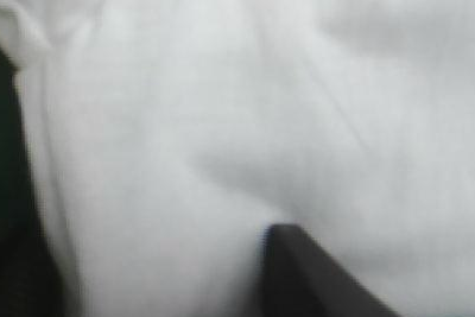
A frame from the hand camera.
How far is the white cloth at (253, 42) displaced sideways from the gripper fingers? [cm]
1.7cm to the right
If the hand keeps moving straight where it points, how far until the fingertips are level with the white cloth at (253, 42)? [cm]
0.5cm
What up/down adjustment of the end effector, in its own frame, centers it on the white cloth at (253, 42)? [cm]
4.6cm up
